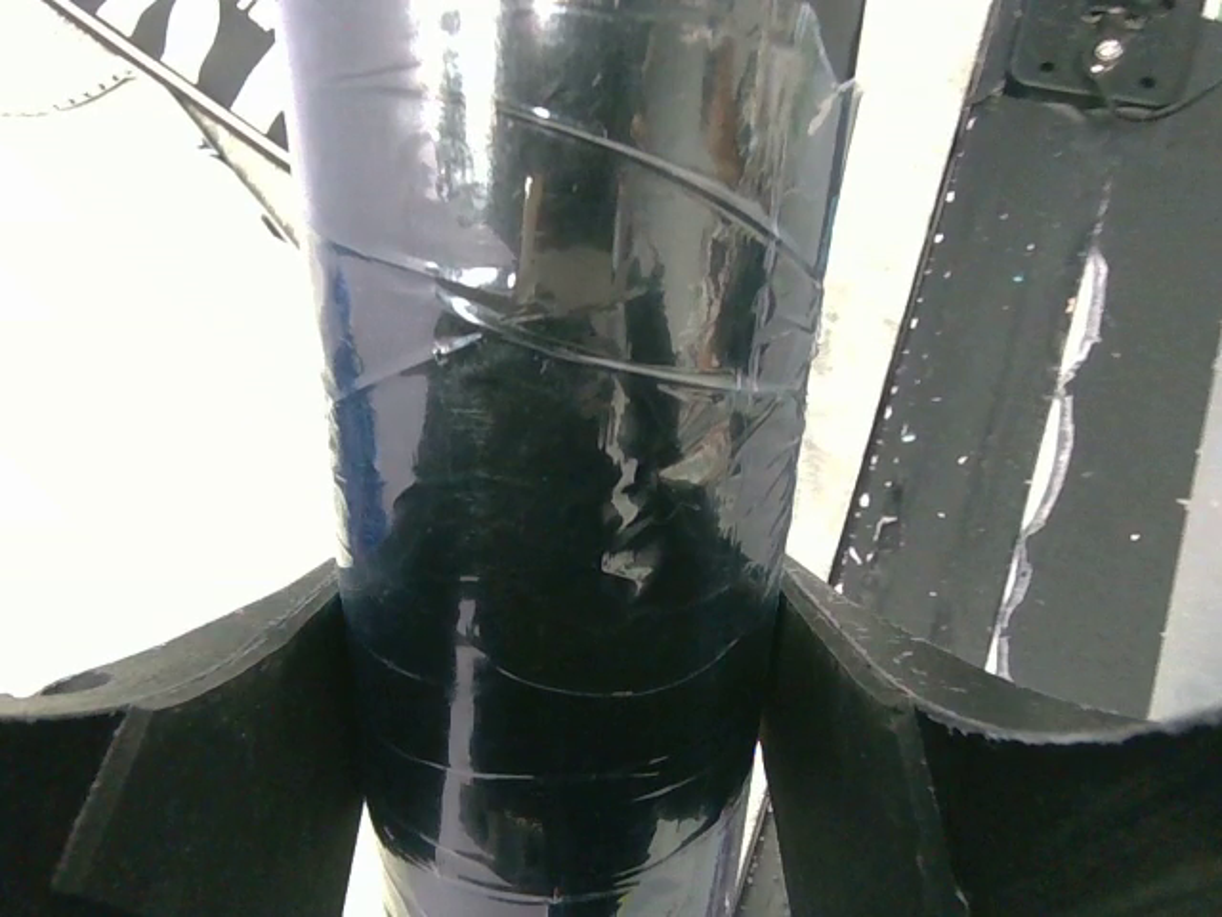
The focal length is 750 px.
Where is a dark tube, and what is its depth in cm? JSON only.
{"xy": [569, 199], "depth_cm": 7.0}
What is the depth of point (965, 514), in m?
0.295
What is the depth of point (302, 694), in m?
0.097
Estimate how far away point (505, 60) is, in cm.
6.6
